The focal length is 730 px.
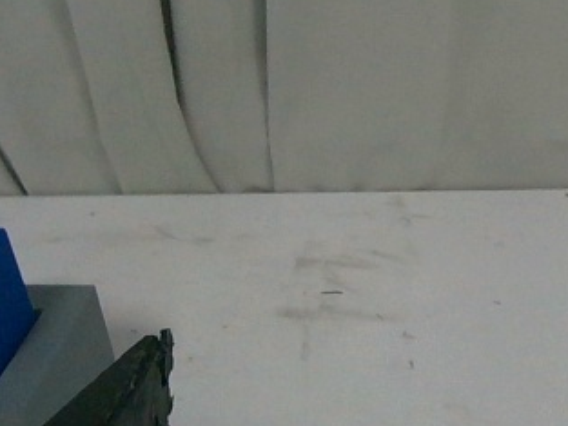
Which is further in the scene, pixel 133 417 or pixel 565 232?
pixel 565 232

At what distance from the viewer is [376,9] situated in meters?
0.505

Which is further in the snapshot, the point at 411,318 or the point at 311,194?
the point at 311,194

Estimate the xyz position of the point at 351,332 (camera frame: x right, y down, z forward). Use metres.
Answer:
(0.045, 0.079, 0.480)

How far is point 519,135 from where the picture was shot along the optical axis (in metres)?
0.565

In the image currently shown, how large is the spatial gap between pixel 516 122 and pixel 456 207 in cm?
8.7

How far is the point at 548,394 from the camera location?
0.418 metres

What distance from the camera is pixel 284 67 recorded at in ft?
1.780

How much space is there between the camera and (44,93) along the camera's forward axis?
584 millimetres

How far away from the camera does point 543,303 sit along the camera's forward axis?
1.590 feet

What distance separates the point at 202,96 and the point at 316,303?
18.4cm

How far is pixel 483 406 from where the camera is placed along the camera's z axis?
41.6 cm

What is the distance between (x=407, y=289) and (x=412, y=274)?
0.67 inches

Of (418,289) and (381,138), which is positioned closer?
(418,289)

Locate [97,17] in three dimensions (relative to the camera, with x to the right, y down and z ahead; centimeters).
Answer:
(-13.0, -13.9, 52.2)

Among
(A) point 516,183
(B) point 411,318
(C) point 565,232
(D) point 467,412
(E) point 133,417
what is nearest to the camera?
(E) point 133,417

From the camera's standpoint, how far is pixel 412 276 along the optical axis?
522mm

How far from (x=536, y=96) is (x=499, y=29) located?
0.220 feet

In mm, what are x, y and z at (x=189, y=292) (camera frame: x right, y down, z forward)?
(-65, 57, 531)

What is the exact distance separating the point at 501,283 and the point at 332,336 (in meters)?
0.130

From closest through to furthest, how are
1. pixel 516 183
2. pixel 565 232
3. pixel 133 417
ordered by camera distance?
pixel 133 417, pixel 565 232, pixel 516 183

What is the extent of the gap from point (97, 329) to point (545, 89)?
0.361 meters

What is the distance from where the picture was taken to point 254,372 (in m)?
0.459
